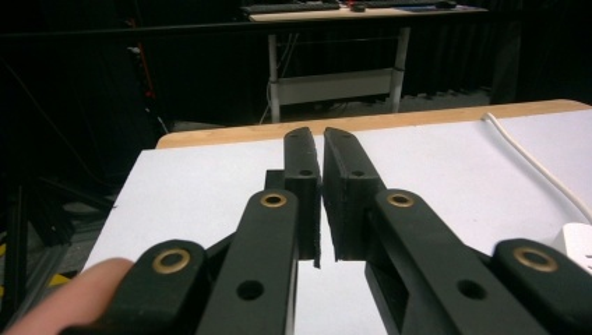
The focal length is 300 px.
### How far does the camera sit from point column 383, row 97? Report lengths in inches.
It's roughly 82.7 inches from the lens.

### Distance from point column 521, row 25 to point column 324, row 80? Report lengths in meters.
Estimated: 1.016 meters.

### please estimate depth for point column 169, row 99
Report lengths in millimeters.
Maybe 1928 millimeters.

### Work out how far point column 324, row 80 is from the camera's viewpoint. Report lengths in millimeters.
Close to 1932 millimeters.

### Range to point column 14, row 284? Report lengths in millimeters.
The depth is 851 millimeters.

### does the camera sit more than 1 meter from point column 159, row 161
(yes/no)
No.

